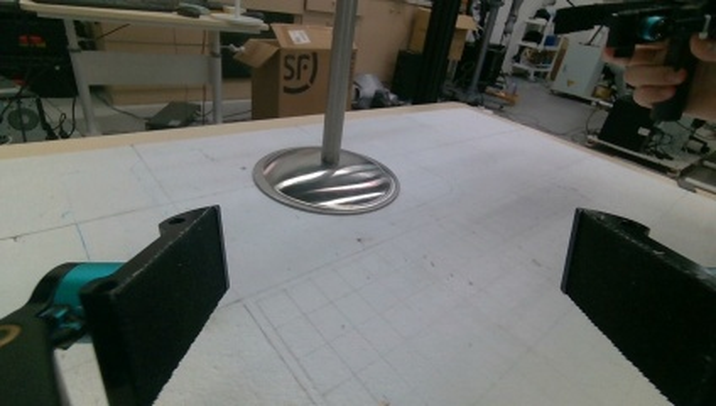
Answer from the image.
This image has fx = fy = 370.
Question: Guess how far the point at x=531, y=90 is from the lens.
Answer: About 4.4 m

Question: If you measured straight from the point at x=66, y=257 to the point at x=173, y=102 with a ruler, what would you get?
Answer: About 2.4 m

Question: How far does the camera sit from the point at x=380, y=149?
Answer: About 0.5 m

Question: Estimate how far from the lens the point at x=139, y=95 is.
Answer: About 2.3 m

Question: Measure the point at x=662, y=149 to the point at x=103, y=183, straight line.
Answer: About 3.5 m

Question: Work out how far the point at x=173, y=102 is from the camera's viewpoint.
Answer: About 2.3 m

